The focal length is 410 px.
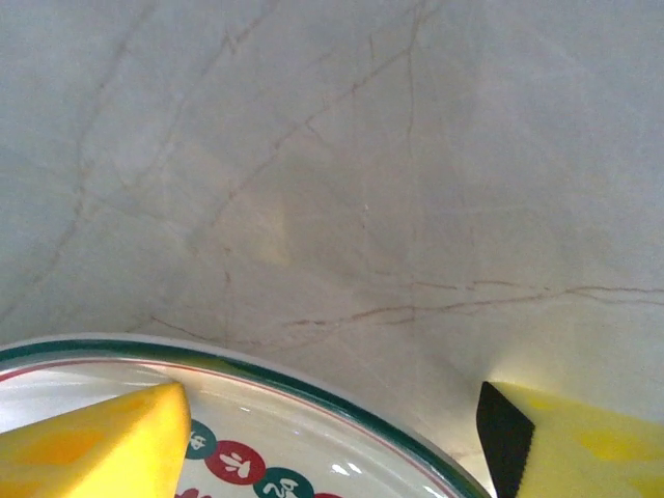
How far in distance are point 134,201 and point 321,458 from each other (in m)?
0.071

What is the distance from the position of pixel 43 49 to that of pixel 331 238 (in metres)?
0.063

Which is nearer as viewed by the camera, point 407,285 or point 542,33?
point 542,33

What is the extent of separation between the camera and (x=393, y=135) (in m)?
0.073

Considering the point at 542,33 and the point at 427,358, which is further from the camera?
the point at 427,358

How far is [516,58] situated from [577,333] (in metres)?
0.056

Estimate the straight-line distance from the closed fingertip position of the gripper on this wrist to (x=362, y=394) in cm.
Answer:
0.9

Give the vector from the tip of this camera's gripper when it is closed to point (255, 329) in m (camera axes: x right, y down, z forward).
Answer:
(-0.018, -0.017, 0.002)

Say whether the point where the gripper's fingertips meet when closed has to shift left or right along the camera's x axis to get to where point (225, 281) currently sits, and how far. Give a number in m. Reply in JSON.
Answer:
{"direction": "left", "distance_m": 0.024}

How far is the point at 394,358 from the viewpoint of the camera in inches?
3.66

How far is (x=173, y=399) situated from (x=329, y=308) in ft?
0.125

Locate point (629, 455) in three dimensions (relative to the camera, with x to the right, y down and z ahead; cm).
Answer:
(5.0, 3.4, 6.7)

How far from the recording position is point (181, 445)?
0.090 metres

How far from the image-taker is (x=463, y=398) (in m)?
0.095

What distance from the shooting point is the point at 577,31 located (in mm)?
63

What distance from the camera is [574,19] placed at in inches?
2.45

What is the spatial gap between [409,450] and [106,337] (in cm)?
7.6

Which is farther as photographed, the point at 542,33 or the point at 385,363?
the point at 385,363

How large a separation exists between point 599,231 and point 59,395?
0.410 ft

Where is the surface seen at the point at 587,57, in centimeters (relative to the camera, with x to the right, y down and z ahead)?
(4.1, -3.1, 6.4)

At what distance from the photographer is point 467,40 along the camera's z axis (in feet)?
0.214

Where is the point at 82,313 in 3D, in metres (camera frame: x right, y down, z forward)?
(-0.060, 0.016, 0.100)

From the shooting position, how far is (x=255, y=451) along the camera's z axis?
0.325 feet

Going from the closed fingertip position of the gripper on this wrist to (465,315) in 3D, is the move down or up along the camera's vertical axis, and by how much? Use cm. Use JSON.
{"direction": "up", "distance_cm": 2.1}

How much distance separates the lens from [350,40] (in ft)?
0.222
